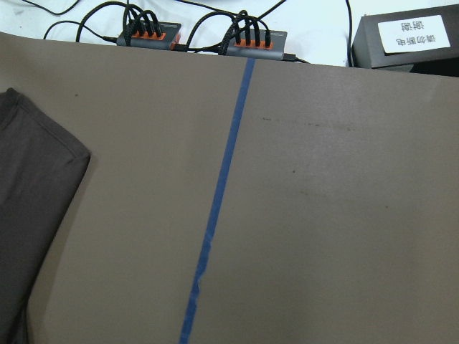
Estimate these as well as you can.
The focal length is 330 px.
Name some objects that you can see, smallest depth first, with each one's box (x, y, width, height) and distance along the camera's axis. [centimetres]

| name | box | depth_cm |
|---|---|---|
| dark gray cloth | [0, 88, 90, 256] | 40.9 |
| black box | [352, 5, 107, 72] | 43.5 |

